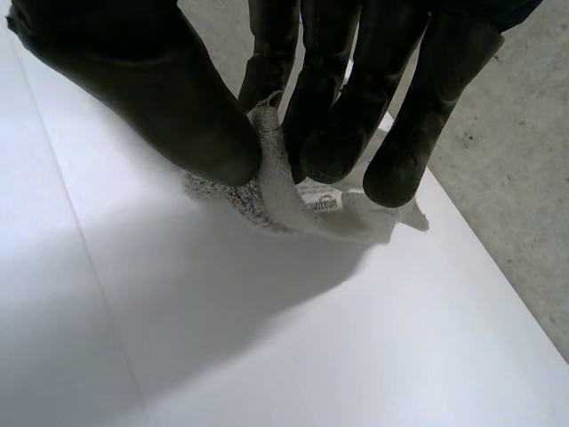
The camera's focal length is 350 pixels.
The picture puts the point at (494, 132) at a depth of 516 millimetres.
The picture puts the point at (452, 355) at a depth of 364 millimetres.
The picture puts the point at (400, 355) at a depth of 320 millimetres.
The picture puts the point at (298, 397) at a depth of 246 millimetres.
